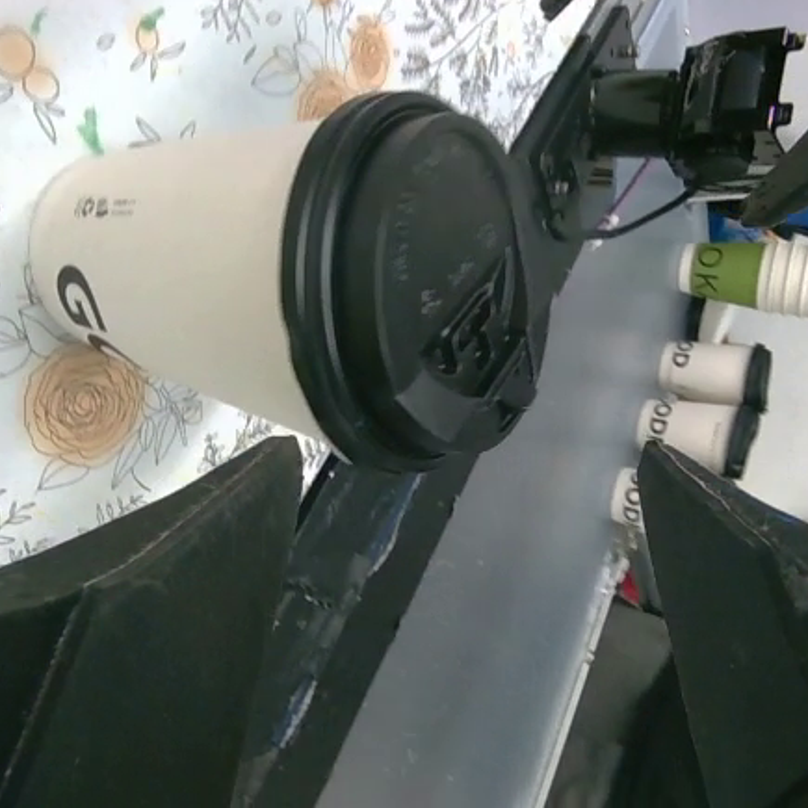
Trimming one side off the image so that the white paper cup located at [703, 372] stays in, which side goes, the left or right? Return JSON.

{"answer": "left"}

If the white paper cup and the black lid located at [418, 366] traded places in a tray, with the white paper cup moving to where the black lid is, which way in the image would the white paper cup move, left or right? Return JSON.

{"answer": "left"}

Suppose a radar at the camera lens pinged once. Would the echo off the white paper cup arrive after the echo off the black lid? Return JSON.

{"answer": "yes"}

